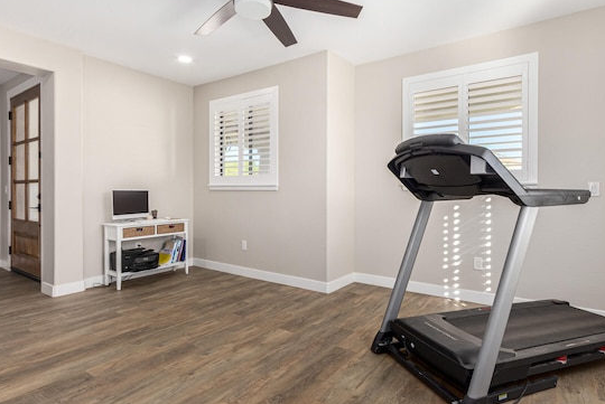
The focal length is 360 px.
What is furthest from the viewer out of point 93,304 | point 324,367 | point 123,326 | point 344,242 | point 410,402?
point 344,242

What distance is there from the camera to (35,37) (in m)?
3.61

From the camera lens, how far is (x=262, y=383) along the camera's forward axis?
6.86 feet

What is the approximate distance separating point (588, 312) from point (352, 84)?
3.18 metres

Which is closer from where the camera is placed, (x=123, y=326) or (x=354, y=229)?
(x=123, y=326)

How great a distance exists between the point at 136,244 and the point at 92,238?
0.56 meters

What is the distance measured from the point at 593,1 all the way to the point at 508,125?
111 centimetres

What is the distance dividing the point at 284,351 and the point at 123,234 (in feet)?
8.44

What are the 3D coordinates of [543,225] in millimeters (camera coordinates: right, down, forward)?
(2170, 210, 3173)

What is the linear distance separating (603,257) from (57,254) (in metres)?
5.15

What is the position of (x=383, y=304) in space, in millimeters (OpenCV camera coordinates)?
(788, 995, 3465)

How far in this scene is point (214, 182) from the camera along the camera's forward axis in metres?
5.04

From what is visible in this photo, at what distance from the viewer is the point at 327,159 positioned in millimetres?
3889

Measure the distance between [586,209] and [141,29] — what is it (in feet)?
14.2

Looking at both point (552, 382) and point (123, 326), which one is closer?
point (552, 382)

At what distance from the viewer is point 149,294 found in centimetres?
385

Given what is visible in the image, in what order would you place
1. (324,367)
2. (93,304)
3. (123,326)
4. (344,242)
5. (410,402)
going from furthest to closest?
1. (344,242)
2. (93,304)
3. (123,326)
4. (324,367)
5. (410,402)

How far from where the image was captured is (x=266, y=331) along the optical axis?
112 inches

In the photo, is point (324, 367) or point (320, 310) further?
point (320, 310)

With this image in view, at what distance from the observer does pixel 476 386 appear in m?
1.73

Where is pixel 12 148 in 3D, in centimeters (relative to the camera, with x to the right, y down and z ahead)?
(-389, -73, 492)

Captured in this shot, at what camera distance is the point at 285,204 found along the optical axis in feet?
14.0

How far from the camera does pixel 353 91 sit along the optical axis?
431 centimetres
